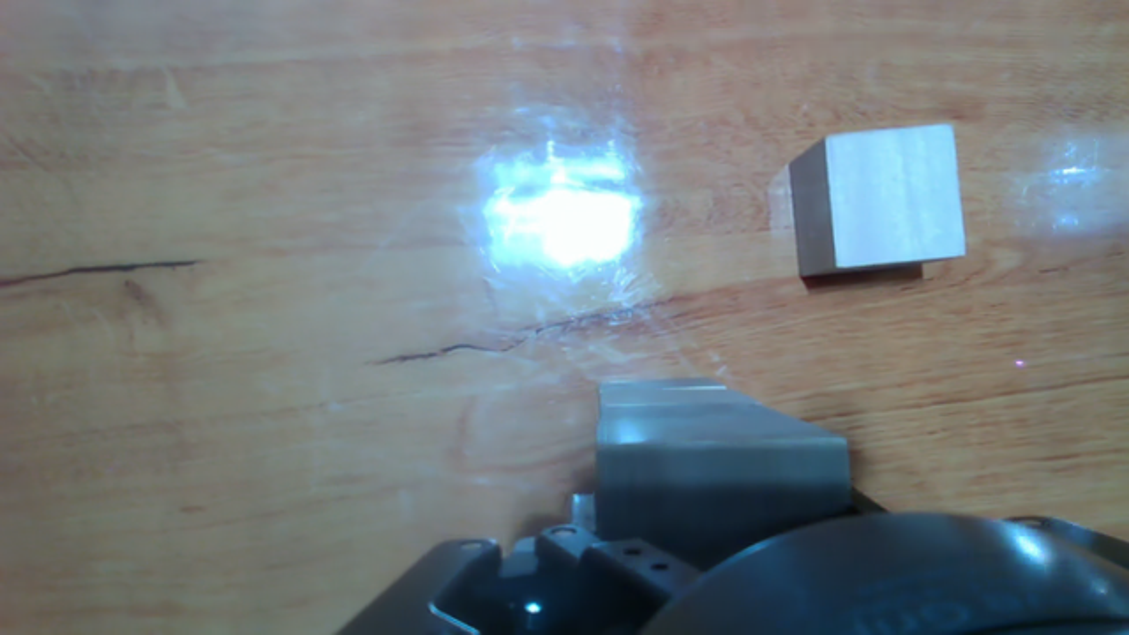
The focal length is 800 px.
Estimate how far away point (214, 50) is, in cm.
41.9
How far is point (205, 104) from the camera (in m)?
0.418
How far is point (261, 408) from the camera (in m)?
0.417
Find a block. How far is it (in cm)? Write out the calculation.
Pixel: (875, 179)
Edges: (792, 208), (958, 189)
Apparent size = √((958 − 792)² + (208 − 189)²) = 167 px
Physical size ≈ 7.8 cm
Distance from the camera = focal length × physical size ÷ apparent size = 800 × 7.8 ÷ 167 = 37.4 cm
